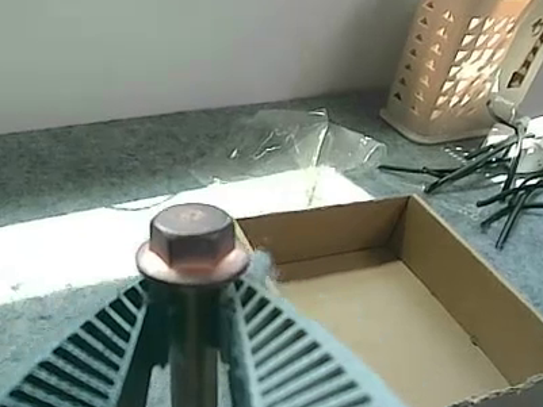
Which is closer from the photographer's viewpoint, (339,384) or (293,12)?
(339,384)

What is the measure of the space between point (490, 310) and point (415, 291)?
0.183 ft

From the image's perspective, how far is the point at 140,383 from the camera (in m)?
0.102

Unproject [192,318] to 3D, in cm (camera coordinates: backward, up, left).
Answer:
(-11.0, -2.1, 1.4)

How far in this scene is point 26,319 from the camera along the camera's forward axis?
346 mm

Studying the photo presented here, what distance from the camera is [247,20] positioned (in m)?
0.559

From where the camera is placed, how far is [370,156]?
0.500 m

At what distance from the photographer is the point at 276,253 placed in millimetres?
422

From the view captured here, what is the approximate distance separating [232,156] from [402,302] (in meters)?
0.195

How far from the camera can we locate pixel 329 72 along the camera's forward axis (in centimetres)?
65.8

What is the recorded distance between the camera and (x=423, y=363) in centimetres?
38.7

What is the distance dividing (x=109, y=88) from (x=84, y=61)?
1.42 inches

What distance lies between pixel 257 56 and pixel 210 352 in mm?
504

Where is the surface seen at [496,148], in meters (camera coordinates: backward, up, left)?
(-0.594, 0.052, -0.209)

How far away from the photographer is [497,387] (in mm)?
385

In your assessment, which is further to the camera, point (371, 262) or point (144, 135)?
point (144, 135)

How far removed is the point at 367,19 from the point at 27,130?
36.0cm

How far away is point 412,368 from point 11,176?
0.314 metres

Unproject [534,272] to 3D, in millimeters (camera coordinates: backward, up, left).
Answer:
(-492, -53, -200)

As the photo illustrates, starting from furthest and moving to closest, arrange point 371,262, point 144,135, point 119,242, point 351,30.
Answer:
point 351,30
point 144,135
point 371,262
point 119,242

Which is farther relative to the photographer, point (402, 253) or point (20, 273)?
point (402, 253)

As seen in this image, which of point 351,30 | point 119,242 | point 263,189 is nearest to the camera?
point 119,242

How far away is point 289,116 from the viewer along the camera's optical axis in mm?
559
